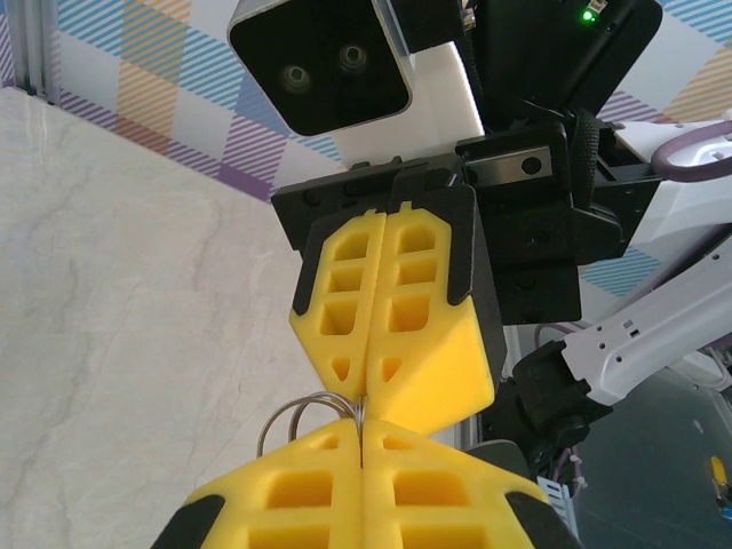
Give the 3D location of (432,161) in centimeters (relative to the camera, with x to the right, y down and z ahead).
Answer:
(2.3, -3.6, 14.2)

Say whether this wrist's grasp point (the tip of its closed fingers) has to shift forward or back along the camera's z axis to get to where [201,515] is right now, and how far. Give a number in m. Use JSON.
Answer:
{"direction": "back", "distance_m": 0.034}

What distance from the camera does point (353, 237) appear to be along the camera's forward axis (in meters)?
0.131

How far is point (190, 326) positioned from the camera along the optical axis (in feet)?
1.546

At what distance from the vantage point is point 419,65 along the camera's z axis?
13.0 centimetres

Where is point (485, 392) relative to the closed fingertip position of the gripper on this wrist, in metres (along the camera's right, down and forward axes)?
(0.030, -0.006, 0.018)

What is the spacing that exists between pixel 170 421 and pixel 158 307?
130mm

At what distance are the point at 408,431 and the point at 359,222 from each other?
0.222 ft

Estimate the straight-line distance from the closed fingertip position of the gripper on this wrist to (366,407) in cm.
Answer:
0.8

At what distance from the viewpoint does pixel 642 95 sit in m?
0.571

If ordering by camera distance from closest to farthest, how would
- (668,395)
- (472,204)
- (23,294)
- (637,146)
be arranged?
1. (472,204)
2. (637,146)
3. (23,294)
4. (668,395)

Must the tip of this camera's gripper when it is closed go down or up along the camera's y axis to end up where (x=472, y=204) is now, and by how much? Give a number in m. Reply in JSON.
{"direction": "up", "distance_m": 0.054}

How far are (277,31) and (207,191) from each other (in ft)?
1.811

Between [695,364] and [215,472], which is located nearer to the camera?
[215,472]

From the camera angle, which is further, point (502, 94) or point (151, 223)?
point (151, 223)

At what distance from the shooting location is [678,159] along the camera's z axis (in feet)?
0.801

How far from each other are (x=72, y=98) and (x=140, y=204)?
28.5cm

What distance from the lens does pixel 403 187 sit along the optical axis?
5.33 inches

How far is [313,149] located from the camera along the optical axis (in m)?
0.686

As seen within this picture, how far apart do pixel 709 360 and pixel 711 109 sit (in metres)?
0.439

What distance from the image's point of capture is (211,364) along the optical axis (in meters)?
0.451

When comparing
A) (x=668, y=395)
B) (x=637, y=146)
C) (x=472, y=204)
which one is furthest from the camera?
(x=668, y=395)

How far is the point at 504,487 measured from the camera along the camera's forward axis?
2.53 inches

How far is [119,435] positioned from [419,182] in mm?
360

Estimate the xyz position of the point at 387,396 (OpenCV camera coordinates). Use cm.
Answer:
(0.6, 2.6, 9.8)

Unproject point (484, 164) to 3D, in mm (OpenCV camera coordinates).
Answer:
(40, -36, 145)

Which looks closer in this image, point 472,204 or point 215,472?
point 472,204
